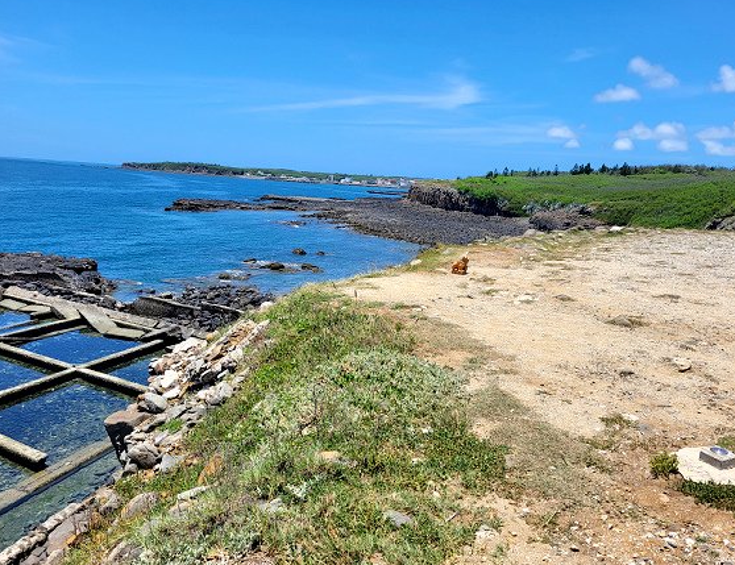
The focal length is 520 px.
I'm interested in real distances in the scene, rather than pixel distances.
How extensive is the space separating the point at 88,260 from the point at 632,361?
44.9 m

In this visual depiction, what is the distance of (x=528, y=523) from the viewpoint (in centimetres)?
647

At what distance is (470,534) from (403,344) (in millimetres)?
6552

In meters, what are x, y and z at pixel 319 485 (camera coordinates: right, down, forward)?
(-0.65, 2.76, 7.09)

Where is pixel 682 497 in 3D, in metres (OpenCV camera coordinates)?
(4.33, 2.95, 7.02)

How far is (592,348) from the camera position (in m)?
12.7

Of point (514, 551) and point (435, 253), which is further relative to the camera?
point (435, 253)

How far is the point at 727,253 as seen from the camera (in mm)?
28058

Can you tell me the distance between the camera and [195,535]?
6.46 m

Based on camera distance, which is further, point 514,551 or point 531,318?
point 531,318

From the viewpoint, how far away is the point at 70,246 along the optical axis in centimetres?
5720

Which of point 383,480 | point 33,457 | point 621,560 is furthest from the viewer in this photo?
point 33,457

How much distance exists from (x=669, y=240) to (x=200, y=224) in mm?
64568

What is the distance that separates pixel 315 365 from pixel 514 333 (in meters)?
5.51

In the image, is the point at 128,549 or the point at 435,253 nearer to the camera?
the point at 128,549

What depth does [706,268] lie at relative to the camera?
23765mm

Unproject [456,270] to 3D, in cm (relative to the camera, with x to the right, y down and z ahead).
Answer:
(373, -49, 2179)

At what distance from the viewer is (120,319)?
98.5 feet

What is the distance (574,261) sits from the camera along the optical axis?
2546 centimetres

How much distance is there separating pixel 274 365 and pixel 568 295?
11.0 m

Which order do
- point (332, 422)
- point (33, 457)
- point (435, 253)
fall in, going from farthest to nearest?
point (435, 253) > point (33, 457) > point (332, 422)

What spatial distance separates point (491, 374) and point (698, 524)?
16.2 feet

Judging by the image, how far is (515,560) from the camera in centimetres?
584
